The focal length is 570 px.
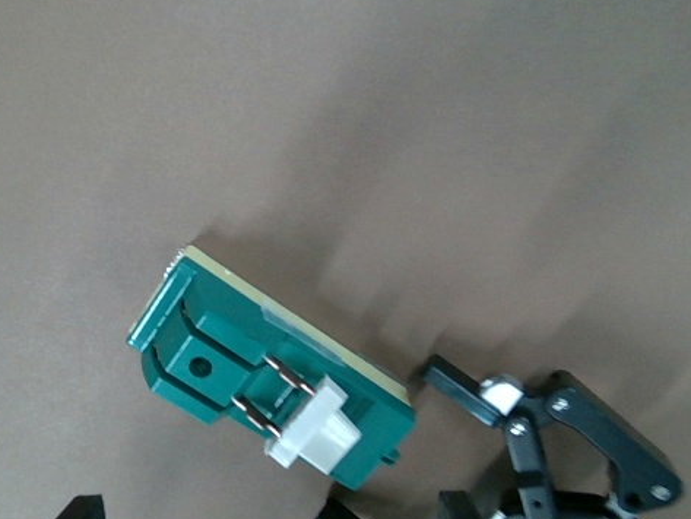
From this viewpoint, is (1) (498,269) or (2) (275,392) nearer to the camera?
(2) (275,392)

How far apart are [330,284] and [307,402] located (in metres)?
0.055

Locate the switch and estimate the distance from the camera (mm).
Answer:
[263,383], 221 mm

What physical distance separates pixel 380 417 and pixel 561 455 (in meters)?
0.105

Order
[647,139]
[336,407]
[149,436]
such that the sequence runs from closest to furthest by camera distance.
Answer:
1. [336,407]
2. [647,139]
3. [149,436]

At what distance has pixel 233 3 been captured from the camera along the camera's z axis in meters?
0.216

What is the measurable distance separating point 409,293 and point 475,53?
99 mm

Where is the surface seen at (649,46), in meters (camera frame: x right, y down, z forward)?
(0.115, -0.081, 0.227)

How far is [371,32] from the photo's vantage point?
22.1 cm

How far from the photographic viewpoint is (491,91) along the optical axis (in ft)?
0.750

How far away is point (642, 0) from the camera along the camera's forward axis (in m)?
0.223

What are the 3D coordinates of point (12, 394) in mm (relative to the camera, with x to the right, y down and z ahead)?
(-158, 64, 254)

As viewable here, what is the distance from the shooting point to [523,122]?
232 millimetres

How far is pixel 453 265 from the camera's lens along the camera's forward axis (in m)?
0.247

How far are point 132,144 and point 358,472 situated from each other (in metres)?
0.167

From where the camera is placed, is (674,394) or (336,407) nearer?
(336,407)

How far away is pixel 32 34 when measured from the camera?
0.215m

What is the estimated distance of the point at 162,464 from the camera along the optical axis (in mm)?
267
